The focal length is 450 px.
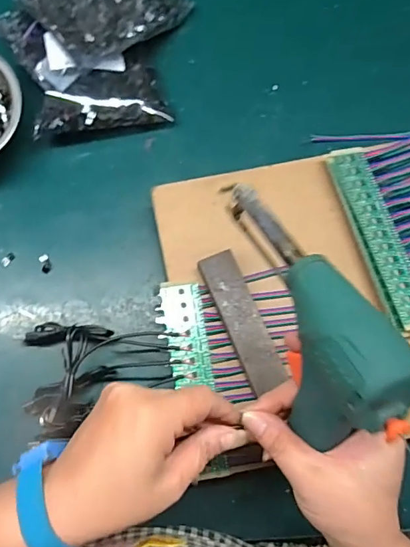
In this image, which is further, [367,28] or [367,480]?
[367,28]

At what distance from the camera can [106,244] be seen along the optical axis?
43.5 centimetres

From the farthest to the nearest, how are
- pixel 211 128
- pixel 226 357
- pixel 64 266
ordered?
1. pixel 211 128
2. pixel 64 266
3. pixel 226 357

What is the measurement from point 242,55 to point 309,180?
16.8 cm

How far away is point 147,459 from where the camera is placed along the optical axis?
0.769 feet

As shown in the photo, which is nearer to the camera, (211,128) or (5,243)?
(5,243)

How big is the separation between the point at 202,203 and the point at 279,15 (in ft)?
0.790

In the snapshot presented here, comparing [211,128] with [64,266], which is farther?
[211,128]

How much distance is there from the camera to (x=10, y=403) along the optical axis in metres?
0.388

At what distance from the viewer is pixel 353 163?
422 mm

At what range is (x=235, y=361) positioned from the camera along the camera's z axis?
377 mm

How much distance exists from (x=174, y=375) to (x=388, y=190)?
24.7 centimetres

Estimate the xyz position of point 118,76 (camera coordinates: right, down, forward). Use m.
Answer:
(-0.088, -0.190, 0.468)

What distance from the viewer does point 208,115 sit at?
480 millimetres

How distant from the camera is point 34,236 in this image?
433mm

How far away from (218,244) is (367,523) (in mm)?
238

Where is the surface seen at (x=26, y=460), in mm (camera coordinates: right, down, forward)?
(-113, 119, 266)

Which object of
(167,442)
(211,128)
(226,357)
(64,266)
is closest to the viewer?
(167,442)

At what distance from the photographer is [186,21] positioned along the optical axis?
1.659 feet

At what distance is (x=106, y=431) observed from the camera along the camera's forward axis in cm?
24.2

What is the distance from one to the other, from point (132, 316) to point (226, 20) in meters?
0.323

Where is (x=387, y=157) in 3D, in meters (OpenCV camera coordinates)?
(0.159, -0.098, 0.432)

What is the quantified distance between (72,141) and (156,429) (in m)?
0.331
